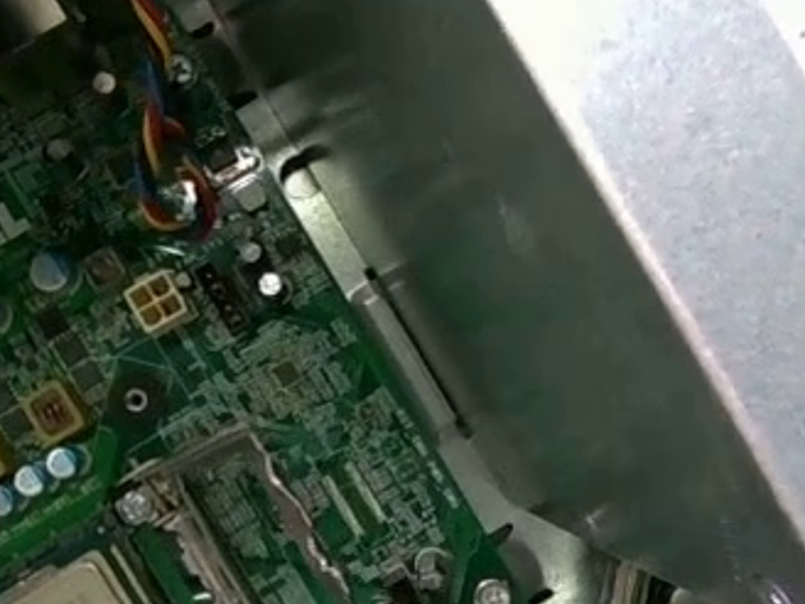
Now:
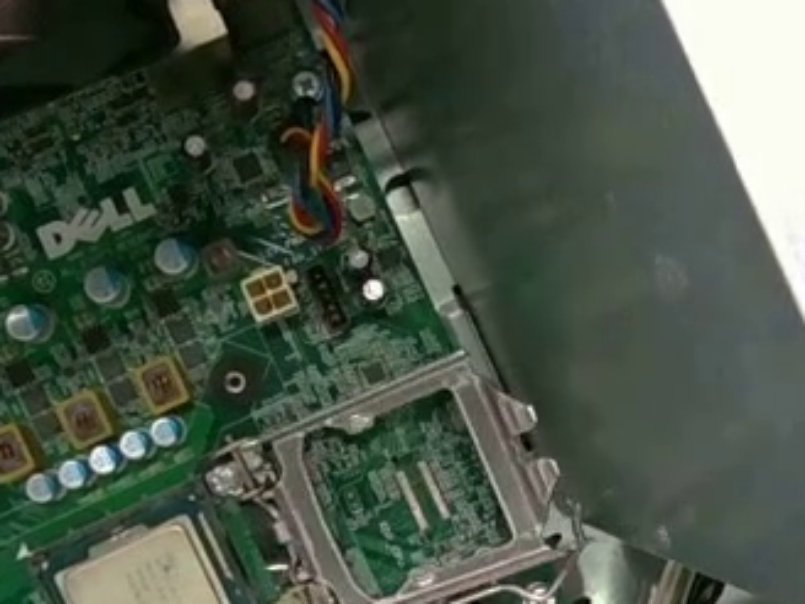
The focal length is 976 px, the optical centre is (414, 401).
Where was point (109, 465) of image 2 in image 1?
[5, 505]
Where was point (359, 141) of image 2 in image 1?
[243, 124]
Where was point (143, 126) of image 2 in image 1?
[6, 135]
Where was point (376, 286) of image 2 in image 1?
[273, 279]
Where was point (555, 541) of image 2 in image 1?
[506, 532]
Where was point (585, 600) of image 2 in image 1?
[546, 592]
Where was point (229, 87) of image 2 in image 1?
[89, 80]
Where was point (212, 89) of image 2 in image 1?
[73, 86]
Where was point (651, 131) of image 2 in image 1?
[455, 55]
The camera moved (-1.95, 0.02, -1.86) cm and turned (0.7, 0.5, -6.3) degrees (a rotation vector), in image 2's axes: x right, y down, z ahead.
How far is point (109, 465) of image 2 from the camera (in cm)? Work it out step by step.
Same point in image 1: (5, 505)
Lens distortion: small
With the camera's turn undone = (5, 505) rotated by (-0.7, -0.5, 6.3) degrees = (-15, 471)
Shift in x = -15 - 109 = -124 px
Pixels from centre = -15 - 414 = -429 px
Depth = (focal length * move right - pixels from centre * move ahead) / shift = (976 * (-1.95) - (-429) * (-1.86)) / (-124) = (-1903.2 - 797.94) / (-124) = -2701.14 / (-124) = 21.8 cm
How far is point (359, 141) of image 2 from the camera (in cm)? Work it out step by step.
Same point in image 1: (243, 124)
Lens distortion: small
With the camera's turn undone = (243, 124) rotated by (-0.7, -0.5, 6.3) degrees = (266, 119)
Shift in x = 266 - 359 = -93 px
Pixels from centre = 266 - 414 = -148 px
Depth = (focal length * move right - pixels from centre * move ahead) / shift = (976 * (-1.95) - (-148) * (-1.86)) / (-93) = (-1903.2 - 275.28) / (-93) = -2178.48 / (-93) = 23.4 cm
